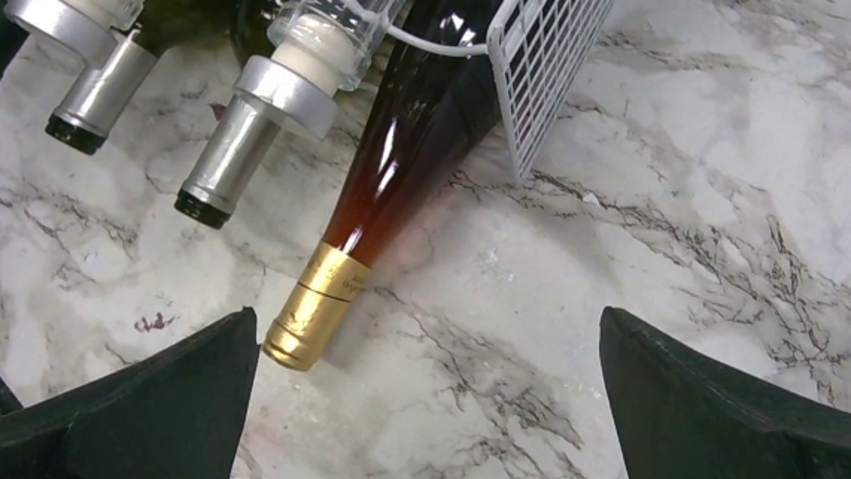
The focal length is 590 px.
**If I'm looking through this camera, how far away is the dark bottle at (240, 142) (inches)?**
approximately 12 in

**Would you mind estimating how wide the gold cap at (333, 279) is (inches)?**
approximately 1 in

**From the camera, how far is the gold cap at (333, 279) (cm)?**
approximately 29 cm

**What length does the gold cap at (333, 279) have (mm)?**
approximately 61 mm

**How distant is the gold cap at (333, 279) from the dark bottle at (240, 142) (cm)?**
approximately 9 cm

